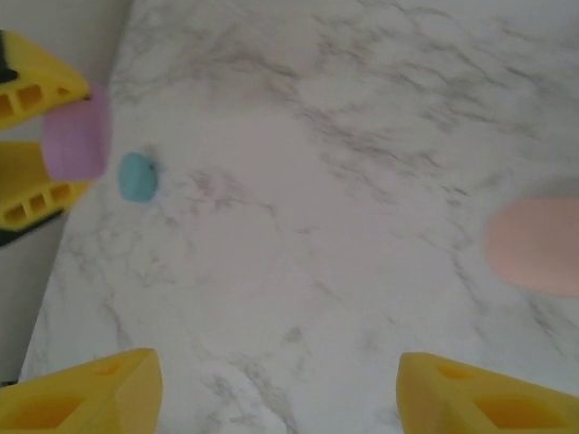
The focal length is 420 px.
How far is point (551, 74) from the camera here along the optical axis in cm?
21.2

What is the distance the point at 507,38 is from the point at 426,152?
0.243 feet

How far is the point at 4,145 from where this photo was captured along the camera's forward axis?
21.4 centimetres

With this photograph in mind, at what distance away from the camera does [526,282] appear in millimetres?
179

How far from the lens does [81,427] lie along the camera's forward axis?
60mm

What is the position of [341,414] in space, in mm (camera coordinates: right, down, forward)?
(30, 116, 249)

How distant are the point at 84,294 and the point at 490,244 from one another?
1.554 feet

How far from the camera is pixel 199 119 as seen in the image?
42.2cm

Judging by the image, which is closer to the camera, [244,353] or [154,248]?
[244,353]

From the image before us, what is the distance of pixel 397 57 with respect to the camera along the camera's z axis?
277 mm

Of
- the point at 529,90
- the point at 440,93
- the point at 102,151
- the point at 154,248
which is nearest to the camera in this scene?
the point at 102,151

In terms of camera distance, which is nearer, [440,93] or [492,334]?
[492,334]

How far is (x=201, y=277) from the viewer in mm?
363

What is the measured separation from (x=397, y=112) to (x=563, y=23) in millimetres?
94

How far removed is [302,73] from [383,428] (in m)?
0.255

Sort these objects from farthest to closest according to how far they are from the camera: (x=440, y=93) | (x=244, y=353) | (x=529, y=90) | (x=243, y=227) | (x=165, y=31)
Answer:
(x=165, y=31), (x=243, y=227), (x=244, y=353), (x=440, y=93), (x=529, y=90)

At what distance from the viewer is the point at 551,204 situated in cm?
17.8

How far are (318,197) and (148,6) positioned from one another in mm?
456

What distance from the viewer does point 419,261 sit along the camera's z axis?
237mm

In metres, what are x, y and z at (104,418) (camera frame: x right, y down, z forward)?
(-0.030, 0.032, 0.067)

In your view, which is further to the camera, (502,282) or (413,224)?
(413,224)

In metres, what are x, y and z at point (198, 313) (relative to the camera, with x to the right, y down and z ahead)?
(-0.077, 0.082, 0.355)
